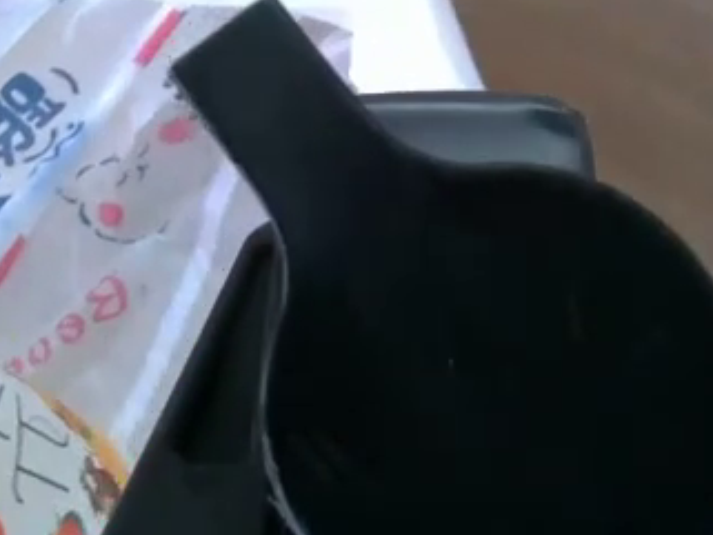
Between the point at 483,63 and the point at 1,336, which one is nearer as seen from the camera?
the point at 1,336

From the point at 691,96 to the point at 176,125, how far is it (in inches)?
8.76

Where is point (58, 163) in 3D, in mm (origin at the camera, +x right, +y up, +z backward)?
(-116, 41, -282)

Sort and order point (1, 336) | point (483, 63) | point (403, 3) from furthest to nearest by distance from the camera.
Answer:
point (483, 63), point (1, 336), point (403, 3)

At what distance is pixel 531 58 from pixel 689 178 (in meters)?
0.09

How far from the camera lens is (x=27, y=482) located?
0.577 ft

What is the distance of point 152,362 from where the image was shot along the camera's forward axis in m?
0.27

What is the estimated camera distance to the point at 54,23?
270mm

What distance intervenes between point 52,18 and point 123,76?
0.03 metres

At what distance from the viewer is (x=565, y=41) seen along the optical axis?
340mm

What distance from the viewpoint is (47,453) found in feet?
0.61

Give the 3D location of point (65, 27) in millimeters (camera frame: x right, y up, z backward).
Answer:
(-109, 90, -272)

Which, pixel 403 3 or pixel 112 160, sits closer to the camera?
pixel 403 3

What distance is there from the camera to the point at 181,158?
0.31 m

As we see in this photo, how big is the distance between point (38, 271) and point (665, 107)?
266mm

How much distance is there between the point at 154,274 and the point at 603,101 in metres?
0.20

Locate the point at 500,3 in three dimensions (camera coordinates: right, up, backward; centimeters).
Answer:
(7.0, 12.9, -35.8)

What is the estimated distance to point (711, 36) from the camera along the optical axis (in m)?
0.33

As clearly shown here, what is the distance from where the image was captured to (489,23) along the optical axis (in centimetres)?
35.1

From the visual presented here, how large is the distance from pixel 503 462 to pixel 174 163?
10.86 inches

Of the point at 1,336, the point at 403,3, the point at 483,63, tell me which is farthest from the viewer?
the point at 483,63

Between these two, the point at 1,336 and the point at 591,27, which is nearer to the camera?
the point at 1,336

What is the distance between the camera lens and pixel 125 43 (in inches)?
11.12
